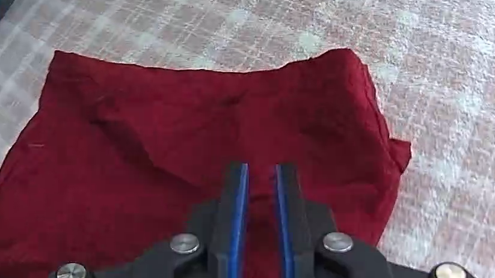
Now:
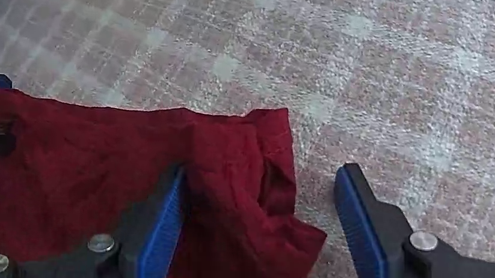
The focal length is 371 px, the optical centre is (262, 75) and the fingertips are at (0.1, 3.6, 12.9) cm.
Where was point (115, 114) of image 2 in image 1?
[209, 76]
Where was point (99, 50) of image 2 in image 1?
[180, 23]
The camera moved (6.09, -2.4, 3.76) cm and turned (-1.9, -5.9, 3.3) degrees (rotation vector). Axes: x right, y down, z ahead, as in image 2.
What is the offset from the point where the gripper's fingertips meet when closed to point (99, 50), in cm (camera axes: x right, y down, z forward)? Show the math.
In image 1: (180, 23)
Lens distortion: too large to triangulate
Estimated depth ≈ 19.2 cm
Right of the camera ≈ -9.1 cm
Down from the camera ≈ -1.4 cm
From the fingertips = (right, down, depth) - fingertips = (-9.1, -1.4, 19.2) - (0.1, 3.6, 12.9) = (-9.2, -5.0, 6.3) cm
Is that point where the fingertips would close? no
